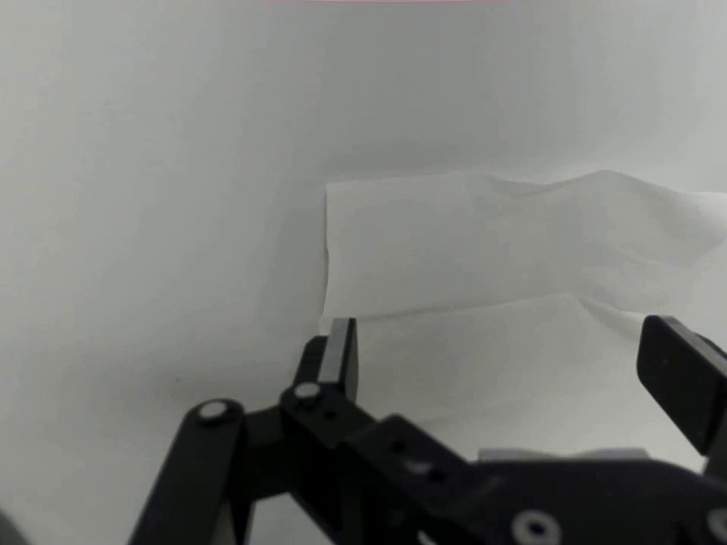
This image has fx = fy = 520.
What's the additional depth of the spot at (484, 235) compared with the spot at (382, 119)? 5.1 cm, approximately.
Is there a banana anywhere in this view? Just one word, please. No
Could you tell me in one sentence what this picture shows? A black gripper is held over a creased, thin white sheet lying on a pale, plain surface.
Checking: how far is the creased white paper towel @ (446, 250) from my camera right now? Depth: 24.2 cm.
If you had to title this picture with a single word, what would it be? Gripper
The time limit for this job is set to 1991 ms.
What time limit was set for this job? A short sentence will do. The time limit is 1991 ms.
Which of the two, the spot at (269, 353) or the spot at (491, 32), is further from the camera? Probably the spot at (269, 353).
